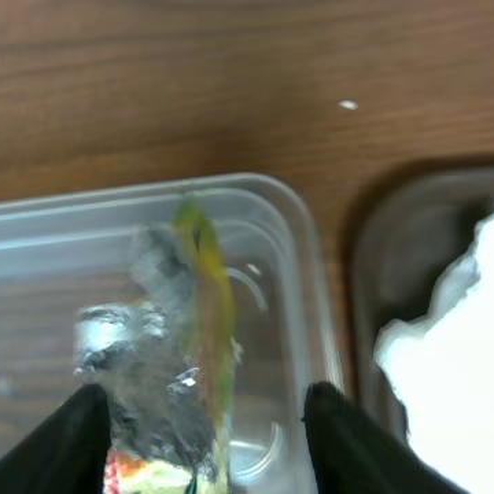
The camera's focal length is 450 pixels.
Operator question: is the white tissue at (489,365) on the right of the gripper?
Yes.
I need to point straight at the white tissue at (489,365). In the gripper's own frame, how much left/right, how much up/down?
Right 0.118 metres and down 0.054 metres.
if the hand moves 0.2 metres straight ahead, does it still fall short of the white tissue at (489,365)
No.
